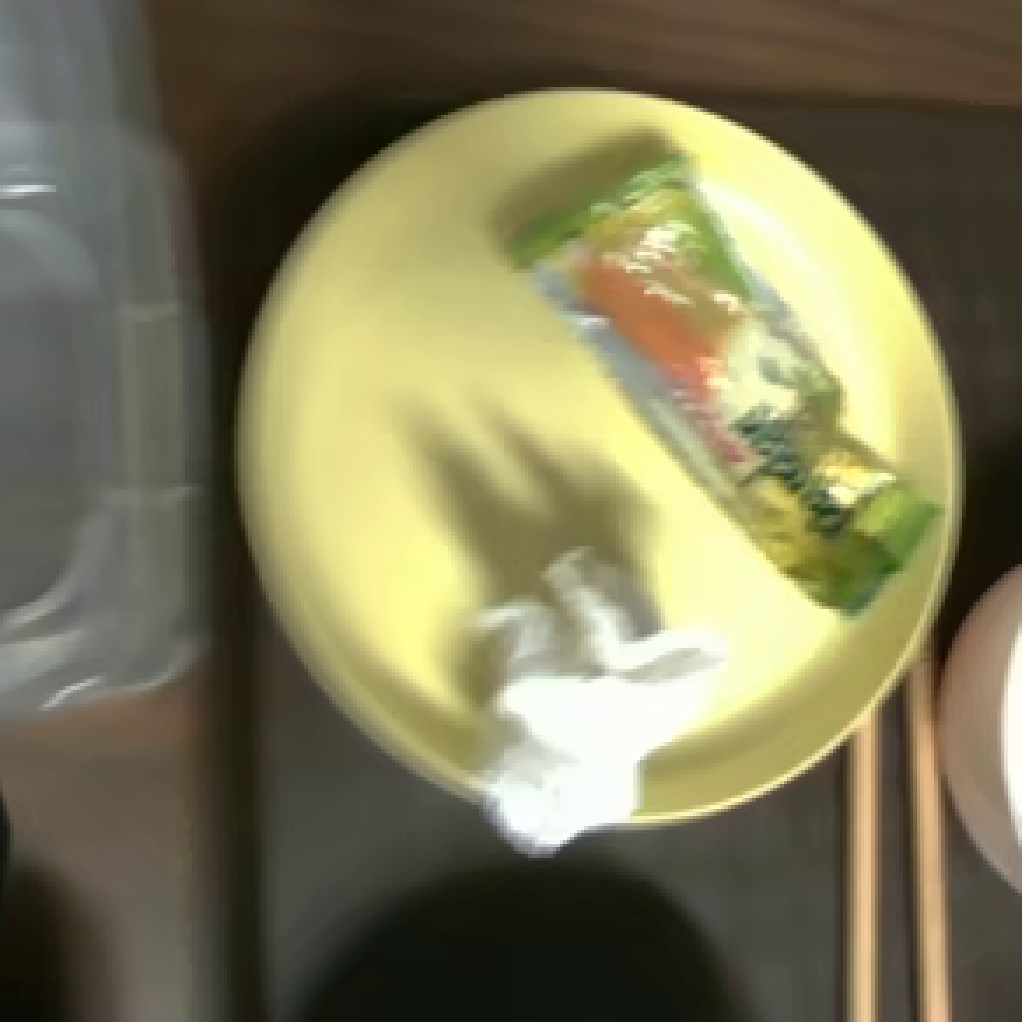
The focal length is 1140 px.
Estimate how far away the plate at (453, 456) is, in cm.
29.3
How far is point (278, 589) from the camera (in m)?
0.258
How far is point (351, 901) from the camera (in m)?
0.267
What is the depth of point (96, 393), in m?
0.274
